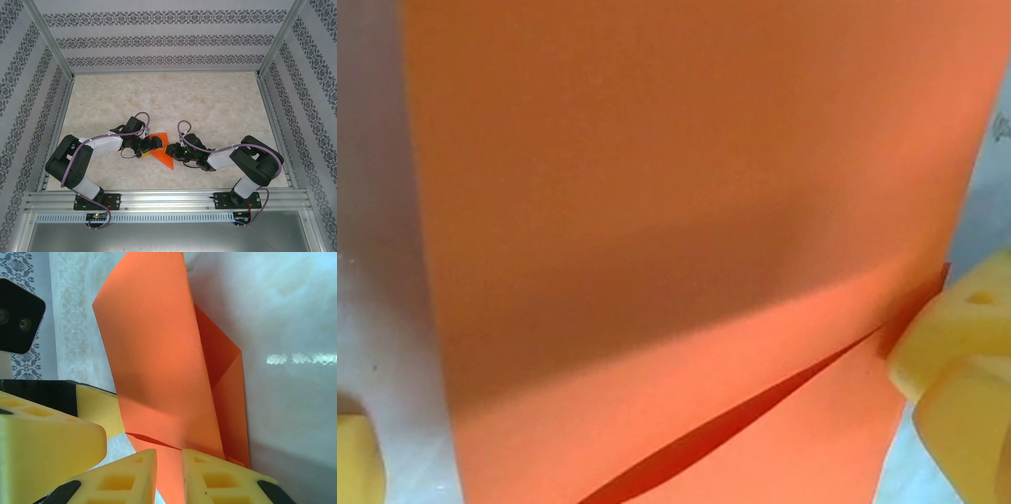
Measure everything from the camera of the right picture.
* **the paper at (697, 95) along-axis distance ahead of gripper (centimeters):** 2.7
